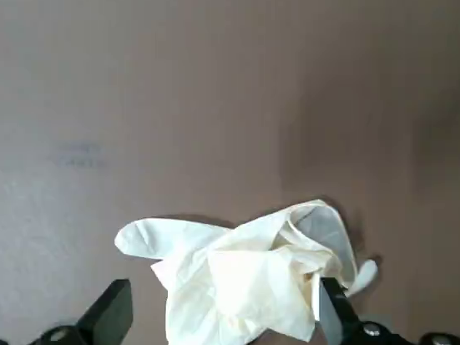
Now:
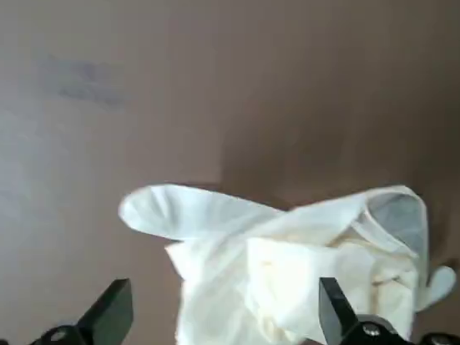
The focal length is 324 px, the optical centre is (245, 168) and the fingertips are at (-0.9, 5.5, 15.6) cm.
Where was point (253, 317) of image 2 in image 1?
[222, 314]
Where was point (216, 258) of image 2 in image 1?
[186, 270]
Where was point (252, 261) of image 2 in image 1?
[212, 268]
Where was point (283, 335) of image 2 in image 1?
[245, 327]
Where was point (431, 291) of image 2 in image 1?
[357, 280]
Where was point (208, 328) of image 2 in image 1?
[187, 326]
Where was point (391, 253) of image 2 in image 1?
[313, 251]
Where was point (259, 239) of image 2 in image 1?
[214, 251]
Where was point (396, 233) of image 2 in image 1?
[318, 236]
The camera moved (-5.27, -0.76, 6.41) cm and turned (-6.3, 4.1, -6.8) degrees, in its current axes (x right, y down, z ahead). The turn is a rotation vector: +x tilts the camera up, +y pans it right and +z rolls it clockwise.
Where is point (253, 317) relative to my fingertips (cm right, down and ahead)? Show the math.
Same point in image 1: (222, 314)
Lens distortion: small
Corrected for the turn = (222, 314) rotated by (6.3, -4.1, 6.8) degrees = (185, 269)
Shift in x = 185 - 253 = -68 px
Pixels from centre = 185 - 245 = -60 px
Depth = (focal length * move right - pixels from centre * move ahead) / shift = (324 * (-5.27) - (-60) * 6.41) / (-68) = (-1707.48 - (-384.6)) / (-68) = -1322.88 / (-68) = 19.5 cm
Right of the camera = (x - centre x) * depth / focal length = (253 - 245) * 19.5 / 324 = 0.5 cm
Down from the camera = (y - centre y) * depth / focal length = (317 - 168) * 19.5 / 324 = 9.0 cm
Offset = (right, down, depth) - fingertips = (0.5, 9.0, 19.5) - (-0.9, 5.5, 15.6) = (1.4, 3.5, 3.9) cm
Would the fingertips close on that exact spot? no
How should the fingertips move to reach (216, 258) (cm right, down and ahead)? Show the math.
Same point in image 1: (186, 270)
Lens distortion: small
Corrected for the turn = (186, 270) rotated by (6.3, -4.1, 6.8) degrees = (154, 225)
Shift in x = 154 - 216 = -62 px
Pixels from centre = 154 - 245 = -91 px
Depth = (focal length * move right - pixels from centre * move ahead) / shift = (324 * (-5.27) - (-91) * 6.41) / (-62) = (-1707.48 - (-583.31)) / (-62) = -1124.17 / (-62) = 18.1 cm
Right of the camera = (x - centre x) * depth / focal length = (216 - 245) * 18.1 / 324 = -1.6 cm
Down from the camera = (y - centre y) * depth / focal length = (258 - 168) * 18.1 / 324 = 5.0 cm
Offset = (right, down, depth) - fingertips = (-1.6, 5.0, 18.1) - (-0.9, 5.5, 15.6) = (-0.7, -0.5, 2.5) cm
Would the fingertips close on that exact spot? no
